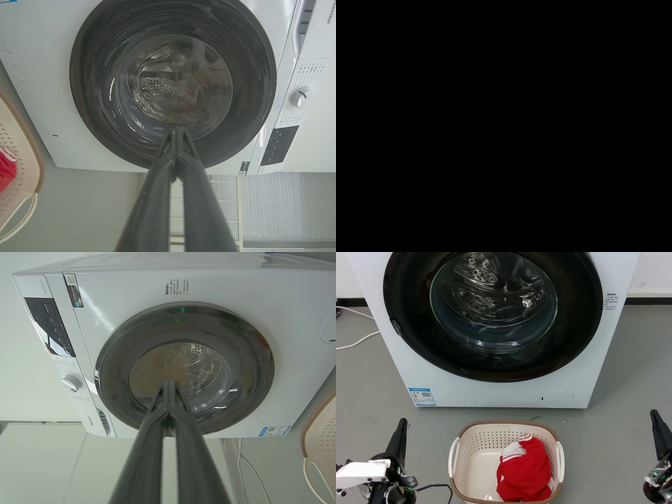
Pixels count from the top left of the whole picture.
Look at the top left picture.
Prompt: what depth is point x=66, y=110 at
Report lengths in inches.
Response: Roughly 20.2 inches.

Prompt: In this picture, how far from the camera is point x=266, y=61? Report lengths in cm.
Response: Roughly 35.5 centimeters.

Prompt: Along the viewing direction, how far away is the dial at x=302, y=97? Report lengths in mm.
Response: Roughly 415 millimeters.

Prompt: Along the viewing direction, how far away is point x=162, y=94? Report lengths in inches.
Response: Roughly 20.4 inches.

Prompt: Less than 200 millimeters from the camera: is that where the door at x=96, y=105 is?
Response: No.

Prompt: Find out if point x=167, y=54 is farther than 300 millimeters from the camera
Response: Yes.

